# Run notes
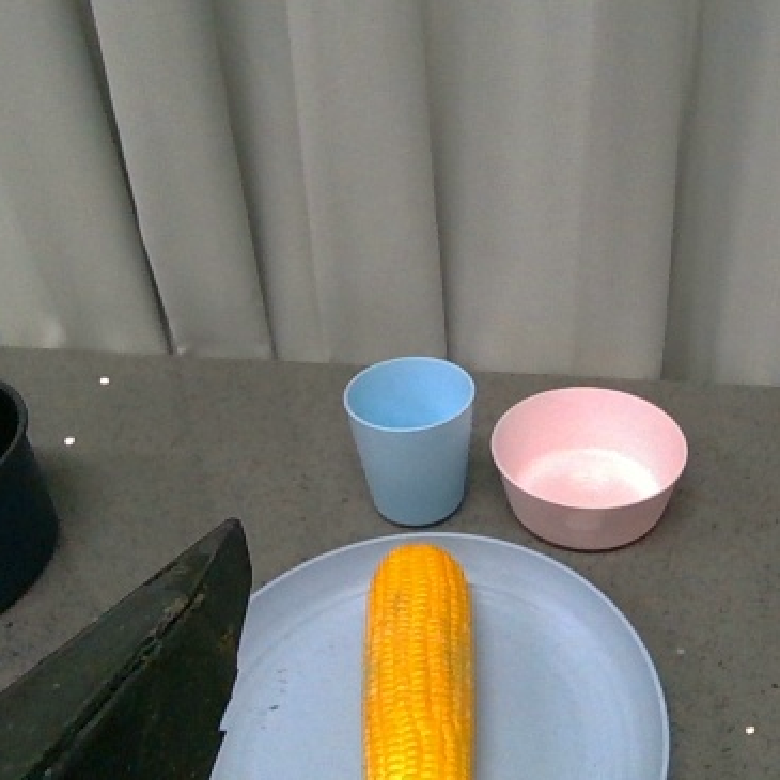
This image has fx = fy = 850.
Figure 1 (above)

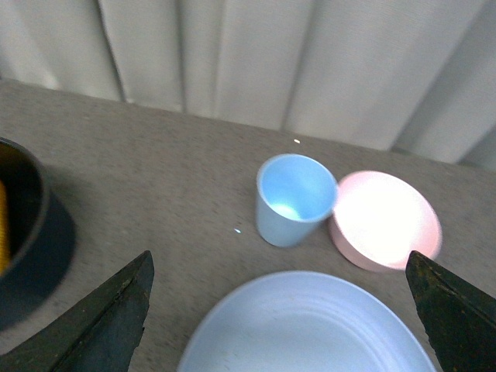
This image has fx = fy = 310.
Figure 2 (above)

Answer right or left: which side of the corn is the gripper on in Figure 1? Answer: right
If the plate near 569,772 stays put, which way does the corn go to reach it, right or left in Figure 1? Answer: right
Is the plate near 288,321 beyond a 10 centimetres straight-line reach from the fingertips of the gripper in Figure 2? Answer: yep
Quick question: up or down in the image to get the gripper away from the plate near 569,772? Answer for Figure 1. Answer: up
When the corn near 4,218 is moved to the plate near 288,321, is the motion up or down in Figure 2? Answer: down
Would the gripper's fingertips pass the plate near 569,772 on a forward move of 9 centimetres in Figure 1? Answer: nope
